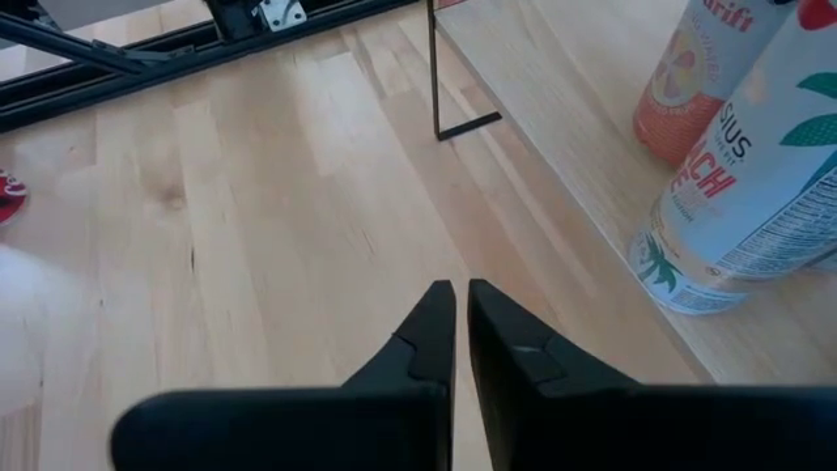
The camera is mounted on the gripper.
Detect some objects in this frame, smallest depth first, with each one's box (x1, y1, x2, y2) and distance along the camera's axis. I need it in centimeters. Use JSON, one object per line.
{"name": "white peach drink can", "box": [629, 0, 837, 314], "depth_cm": 13.7}
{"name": "orange and white can", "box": [633, 0, 794, 166], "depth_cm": 18.7}
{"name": "black metal rail", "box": [0, 13, 145, 75], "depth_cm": 46.1}
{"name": "black metal wire stand", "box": [426, 0, 502, 141], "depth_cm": 47.1}
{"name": "black metal rail", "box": [0, 0, 417, 132], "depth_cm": 53.5}

